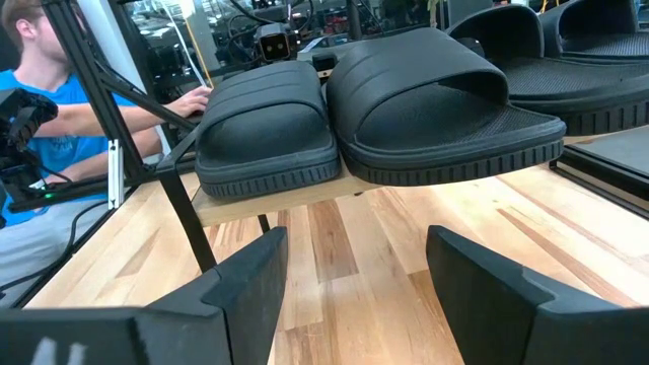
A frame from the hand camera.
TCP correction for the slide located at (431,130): 5.0 cm right and 1.6 cm up.
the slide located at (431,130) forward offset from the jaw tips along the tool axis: 9.9 cm.
